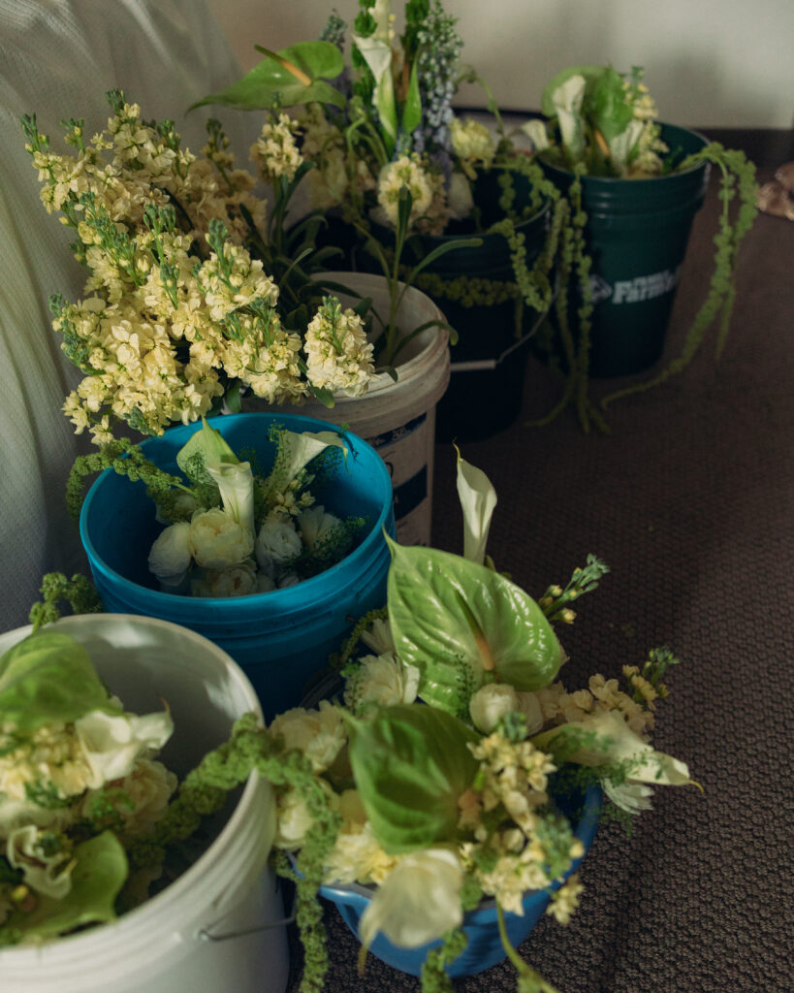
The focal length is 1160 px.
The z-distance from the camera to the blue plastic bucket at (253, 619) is 1.023 m.
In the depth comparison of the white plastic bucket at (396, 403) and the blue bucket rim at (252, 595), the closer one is the blue bucket rim.
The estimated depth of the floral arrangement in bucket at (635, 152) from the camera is 1.779 m.
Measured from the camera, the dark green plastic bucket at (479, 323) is 1.596 m away.
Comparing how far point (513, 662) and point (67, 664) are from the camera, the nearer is point (67, 664).
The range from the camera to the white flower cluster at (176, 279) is 1.046 m.
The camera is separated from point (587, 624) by 1.510 m.
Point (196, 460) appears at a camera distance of 1.088 m.
